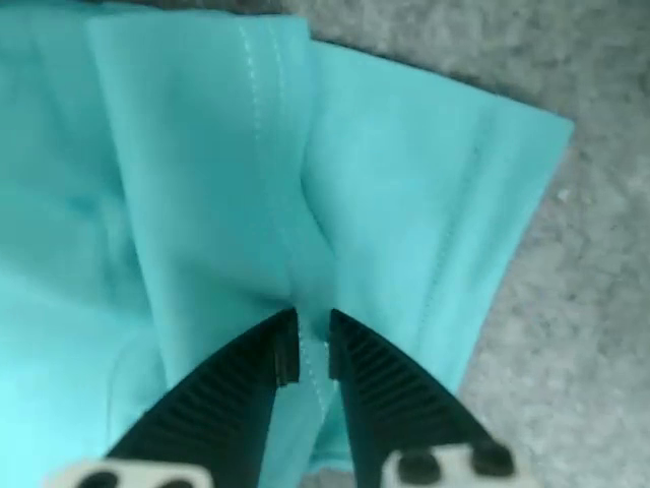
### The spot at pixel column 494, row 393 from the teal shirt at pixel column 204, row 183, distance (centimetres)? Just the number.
11.1

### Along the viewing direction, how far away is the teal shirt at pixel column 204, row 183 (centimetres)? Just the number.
11.4

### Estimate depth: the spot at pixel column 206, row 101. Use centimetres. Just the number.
10.6

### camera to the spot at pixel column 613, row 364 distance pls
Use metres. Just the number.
0.144

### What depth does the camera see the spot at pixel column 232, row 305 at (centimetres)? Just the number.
12.8

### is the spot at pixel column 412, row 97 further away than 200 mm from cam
No.

